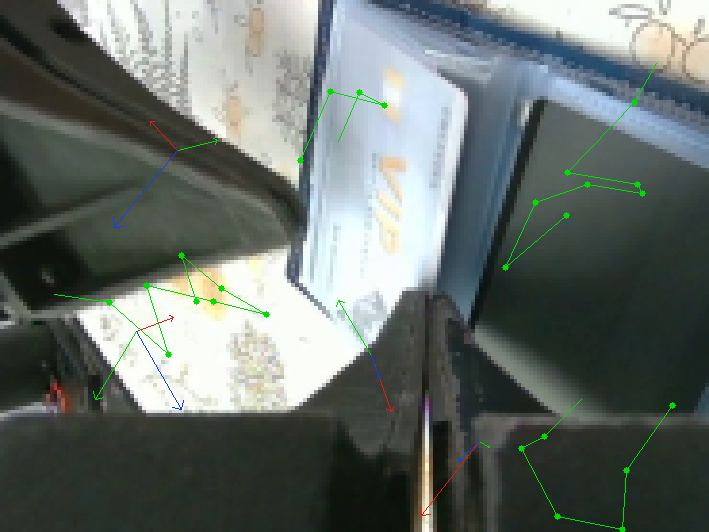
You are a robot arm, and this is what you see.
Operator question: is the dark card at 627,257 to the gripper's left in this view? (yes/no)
no

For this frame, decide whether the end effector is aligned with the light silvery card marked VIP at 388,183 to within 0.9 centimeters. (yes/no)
no

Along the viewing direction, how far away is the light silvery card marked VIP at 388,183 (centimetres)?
15.1 centimeters

